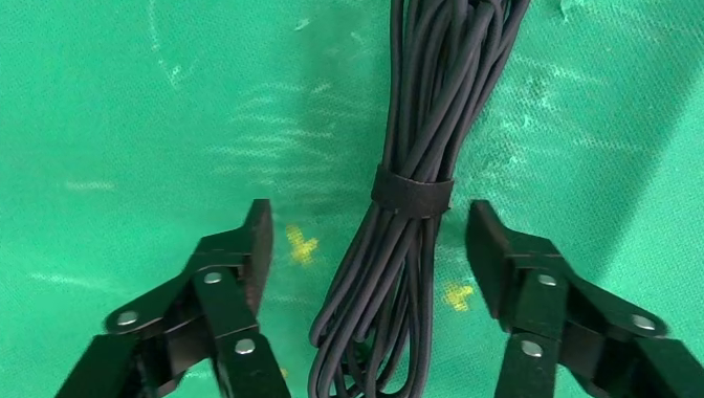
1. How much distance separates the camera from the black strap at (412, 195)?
The black strap at (412, 195) sits 14.8 cm from the camera.
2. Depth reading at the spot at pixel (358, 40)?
Along the camera's viewing axis, the spot at pixel (358, 40) is 15.8 cm out.
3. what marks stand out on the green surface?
small yellow marks and pale scuffs
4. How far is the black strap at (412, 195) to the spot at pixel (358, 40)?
The distance separating the black strap at (412, 195) and the spot at pixel (358, 40) is roughly 5.7 cm.
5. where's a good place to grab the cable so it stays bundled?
around the middle, at the band
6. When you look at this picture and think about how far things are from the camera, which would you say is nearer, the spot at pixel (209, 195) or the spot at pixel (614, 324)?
Of the spot at pixel (209, 195) and the spot at pixel (614, 324), the camera is closer to the spot at pixel (614, 324).
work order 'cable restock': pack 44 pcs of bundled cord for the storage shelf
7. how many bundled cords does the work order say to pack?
44 pcs
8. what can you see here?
a bundled black cord and two black gripper fingers over a green surface.
